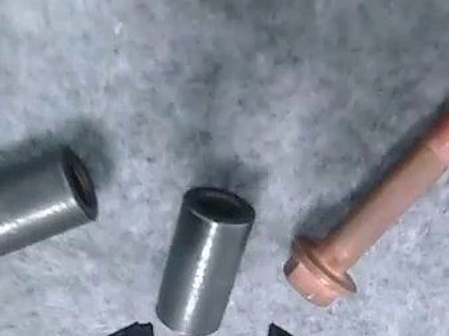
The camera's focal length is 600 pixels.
How long would the dark steel sleeve @ [205, 259] be if I held it up to a ruler? I need it in inches.
1.5 inches
How wide is the dark steel sleeve @ [205, 259] where the fingers would close on it? I need it in inches.
0.7 inches
Looking at this photo, what's the depth of the copper bolt @ [409, 181]? I need it in inches.
5.6 inches
Give me the range from the camera to the dark steel sleeve @ [205, 259]. I need it in inches.
5.6 inches
How far off is the copper bolt @ [409, 181] from the dark steel sleeve @ [205, 259]? I need it in inches.
2.0 inches
